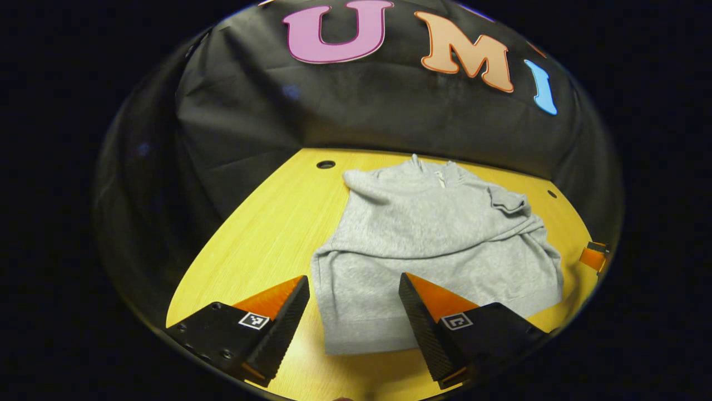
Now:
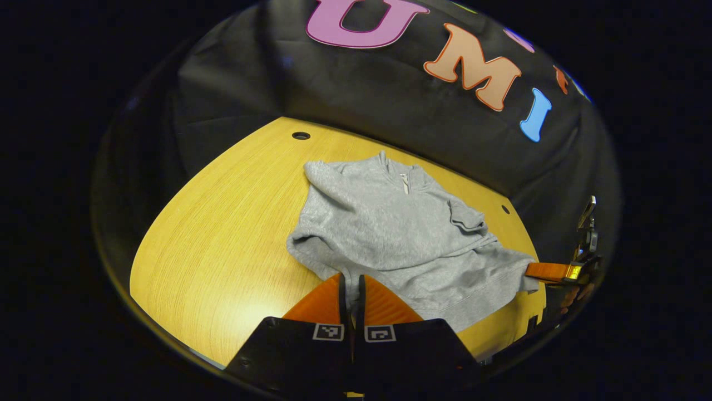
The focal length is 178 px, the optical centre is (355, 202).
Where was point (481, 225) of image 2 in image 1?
[523, 204]
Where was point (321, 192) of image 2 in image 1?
[359, 193]
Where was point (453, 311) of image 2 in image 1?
[509, 295]
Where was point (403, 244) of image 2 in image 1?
[441, 229]
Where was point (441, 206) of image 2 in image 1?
[480, 194]
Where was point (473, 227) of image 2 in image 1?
[515, 208]
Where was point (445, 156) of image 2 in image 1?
[476, 150]
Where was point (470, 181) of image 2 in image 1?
[507, 171]
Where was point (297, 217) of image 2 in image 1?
[339, 218]
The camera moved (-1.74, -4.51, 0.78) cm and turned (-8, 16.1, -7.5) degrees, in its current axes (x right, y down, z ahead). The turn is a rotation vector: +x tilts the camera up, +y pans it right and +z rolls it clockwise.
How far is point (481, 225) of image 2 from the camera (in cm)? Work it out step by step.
Match in image 1: (523, 204)
Lens distortion: too large to triangulate
Depth by eye ≈ 28.0 cm
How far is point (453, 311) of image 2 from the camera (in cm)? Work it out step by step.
Match in image 1: (509, 295)
Lens distortion: too large to triangulate
Depth by eye ≈ 17.6 cm
